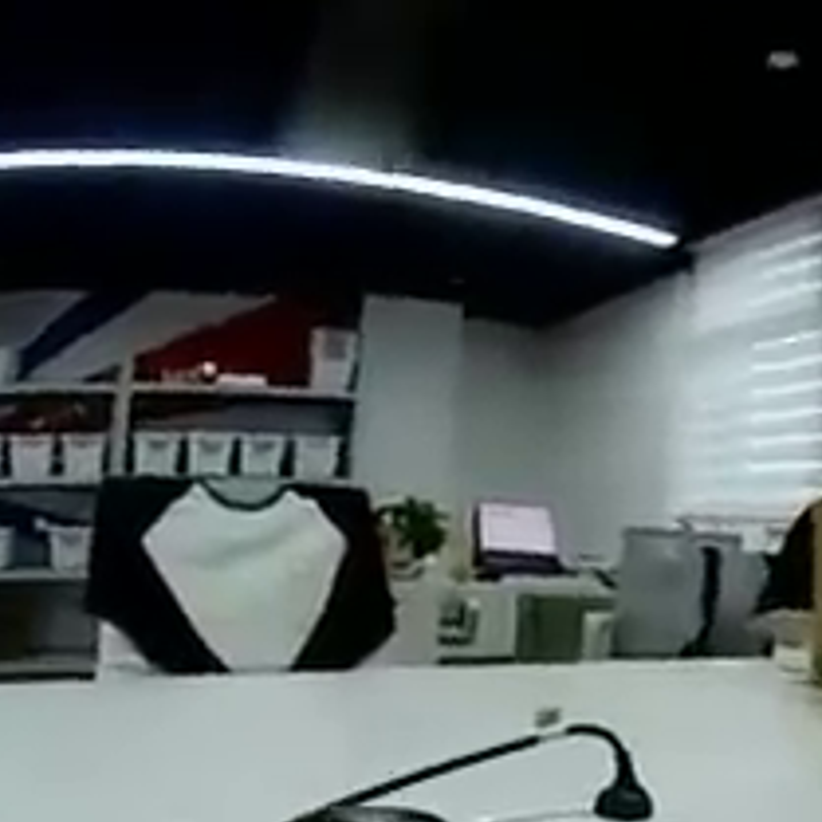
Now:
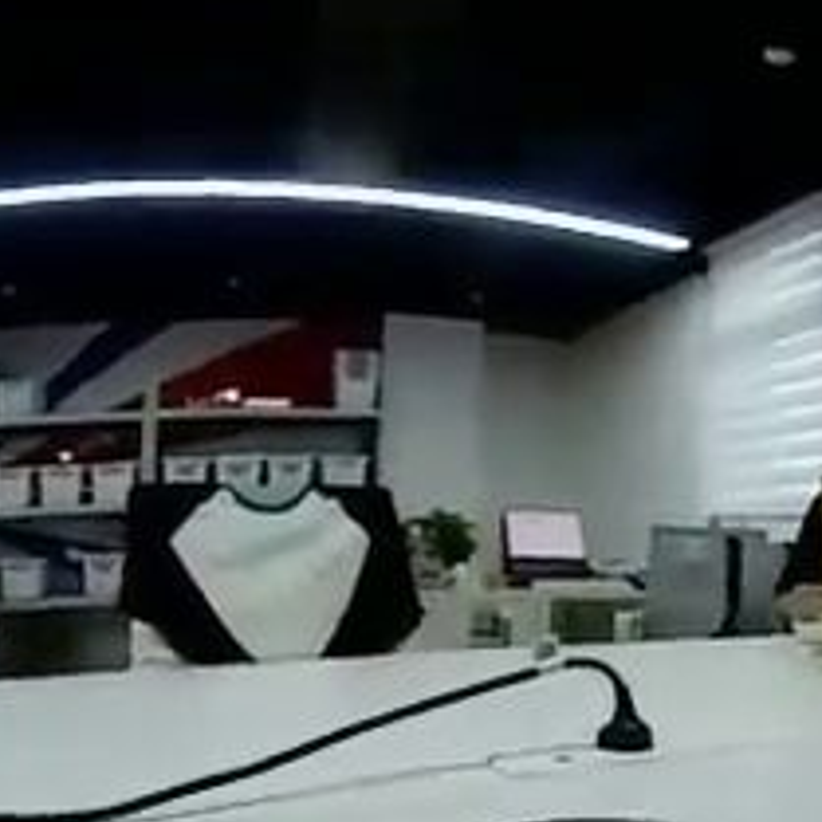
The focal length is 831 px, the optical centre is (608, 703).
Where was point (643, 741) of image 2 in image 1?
[642, 810]
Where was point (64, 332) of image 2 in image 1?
[41, 299]
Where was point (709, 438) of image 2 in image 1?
[686, 437]
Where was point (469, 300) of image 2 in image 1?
[450, 284]
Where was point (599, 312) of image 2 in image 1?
[579, 303]
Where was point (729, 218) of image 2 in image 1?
[718, 217]
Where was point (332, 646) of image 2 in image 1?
[304, 657]
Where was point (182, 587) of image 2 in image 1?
[153, 588]
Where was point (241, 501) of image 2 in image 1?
[216, 497]
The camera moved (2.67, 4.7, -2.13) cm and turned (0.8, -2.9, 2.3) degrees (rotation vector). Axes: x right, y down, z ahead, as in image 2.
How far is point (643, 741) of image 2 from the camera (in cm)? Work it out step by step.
In image 1: (642, 810)
Lens distortion: small
With the camera's turn undone = (642, 810) rotated by (-0.8, 2.9, -2.3) degrees = (689, 820)
Shift in y = 820 - 741 = 79 px
Pixels from centre = 820 - 703 = 117 px
Depth = (focal length · move down - pixels from centre · move ahead) / shift = (831 · 4.7 - 117 · (-2.13)) / 79 = (3905.7 - (-249.21)) / 79 = 4154.91 / 79 = 52.6 cm
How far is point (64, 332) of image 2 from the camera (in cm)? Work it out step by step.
In image 1: (41, 299)
Lens distortion: too large to triangulate
Depth by eye ≈ 383.9 cm
